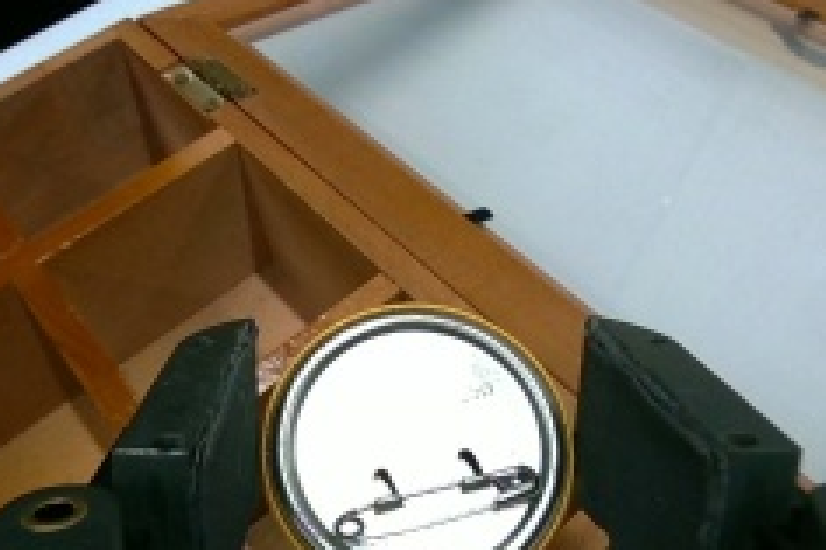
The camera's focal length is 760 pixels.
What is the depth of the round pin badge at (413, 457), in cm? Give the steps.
Real size ≈ 3.6 cm
Edge pixels: (267, 457), (568, 457)
Apparent size = 568 − 267 = 301 px
Depth = focal length × real size ÷ apparent size = 760 × 3.6 ÷ 301 = 9.1 cm
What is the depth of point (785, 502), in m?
0.069
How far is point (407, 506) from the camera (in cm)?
8.8
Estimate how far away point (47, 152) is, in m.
0.229
